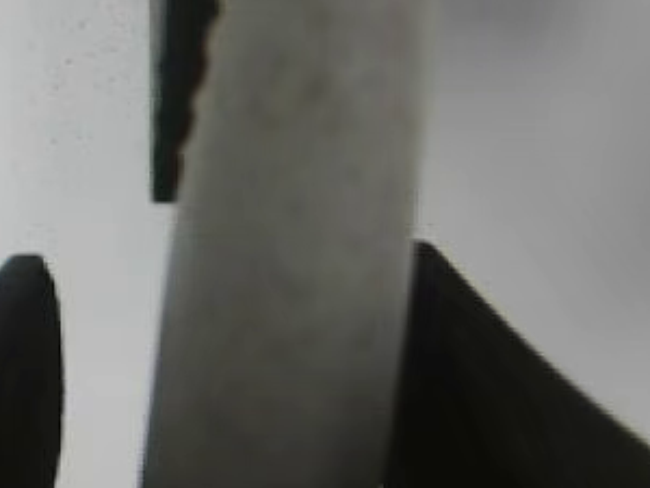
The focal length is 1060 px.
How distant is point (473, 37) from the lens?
22.6 centimetres

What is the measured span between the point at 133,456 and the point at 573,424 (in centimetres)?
21.6

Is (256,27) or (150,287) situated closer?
(256,27)

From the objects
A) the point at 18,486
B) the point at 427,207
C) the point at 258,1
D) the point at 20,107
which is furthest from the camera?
the point at 427,207

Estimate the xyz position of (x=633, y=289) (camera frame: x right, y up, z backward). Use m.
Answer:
(0.076, -0.011, -0.276)

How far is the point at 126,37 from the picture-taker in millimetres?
213

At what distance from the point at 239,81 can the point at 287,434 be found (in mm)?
27

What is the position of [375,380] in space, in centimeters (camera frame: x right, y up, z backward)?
(0.4, -1.0, -8.1)

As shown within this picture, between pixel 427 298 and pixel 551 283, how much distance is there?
0.564 feet

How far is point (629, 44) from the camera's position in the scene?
233 millimetres

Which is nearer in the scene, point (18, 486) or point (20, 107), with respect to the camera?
point (18, 486)

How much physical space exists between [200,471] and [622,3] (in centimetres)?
17.5

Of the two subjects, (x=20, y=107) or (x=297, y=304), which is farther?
(x=20, y=107)

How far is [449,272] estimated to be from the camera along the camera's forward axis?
113mm

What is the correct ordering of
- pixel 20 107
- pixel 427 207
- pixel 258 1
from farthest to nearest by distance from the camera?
pixel 427 207
pixel 20 107
pixel 258 1

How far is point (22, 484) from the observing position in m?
0.097

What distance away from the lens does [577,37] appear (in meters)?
0.230

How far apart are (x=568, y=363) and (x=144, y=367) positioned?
0.360 ft

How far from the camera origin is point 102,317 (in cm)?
25.6

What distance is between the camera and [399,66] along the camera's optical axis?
0.068 meters

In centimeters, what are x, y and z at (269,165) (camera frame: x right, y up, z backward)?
(-0.4, 0.5, -6.9)

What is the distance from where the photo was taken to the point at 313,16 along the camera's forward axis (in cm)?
6.4

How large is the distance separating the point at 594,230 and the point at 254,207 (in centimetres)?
20.3
